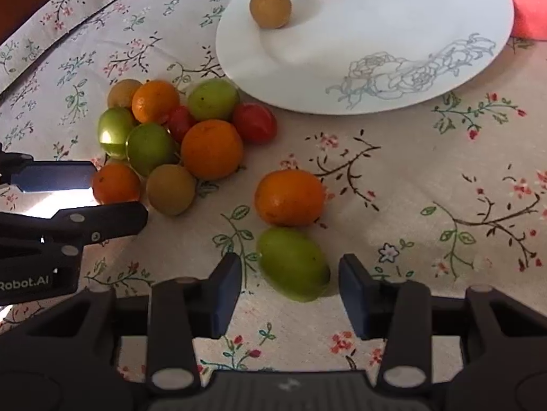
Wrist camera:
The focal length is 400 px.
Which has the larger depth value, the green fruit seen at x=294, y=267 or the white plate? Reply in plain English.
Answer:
The white plate.
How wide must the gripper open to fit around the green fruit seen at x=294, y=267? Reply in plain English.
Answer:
Something like 2.3 cm.
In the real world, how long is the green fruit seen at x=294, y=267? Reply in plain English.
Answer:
Roughly 3.3 cm.
